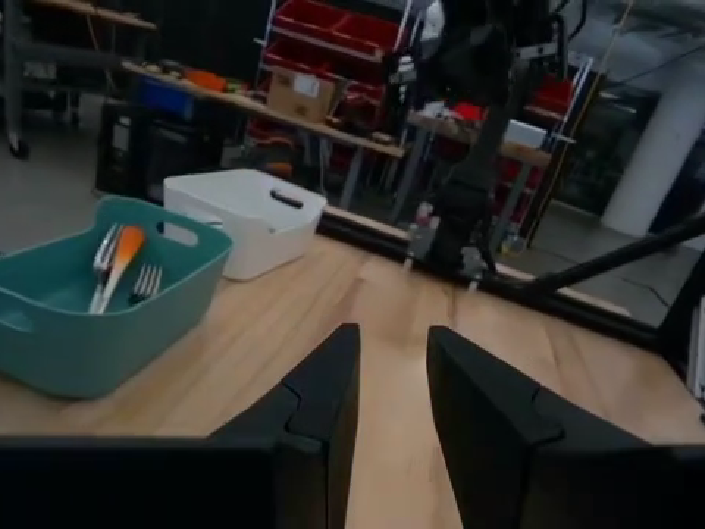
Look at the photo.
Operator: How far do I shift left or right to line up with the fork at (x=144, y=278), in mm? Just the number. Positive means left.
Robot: 225
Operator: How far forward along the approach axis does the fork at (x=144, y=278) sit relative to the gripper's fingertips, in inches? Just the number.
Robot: 14
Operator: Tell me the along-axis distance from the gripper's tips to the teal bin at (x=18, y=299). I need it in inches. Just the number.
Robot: 6
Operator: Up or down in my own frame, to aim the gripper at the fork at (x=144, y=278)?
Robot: down
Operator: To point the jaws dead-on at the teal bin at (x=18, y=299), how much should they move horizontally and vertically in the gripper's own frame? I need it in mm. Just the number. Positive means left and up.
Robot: (213, -57)
